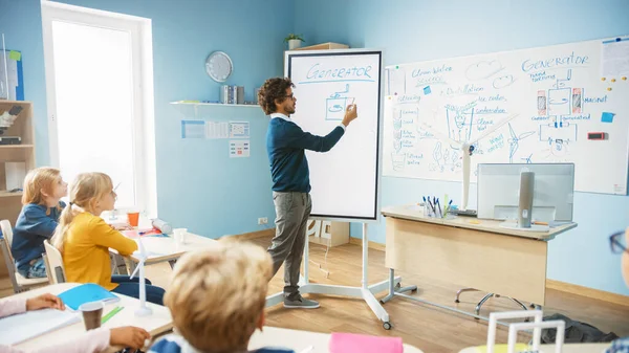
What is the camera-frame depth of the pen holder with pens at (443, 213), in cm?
321.1
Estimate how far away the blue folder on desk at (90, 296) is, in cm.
167.1
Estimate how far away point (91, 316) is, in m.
1.36
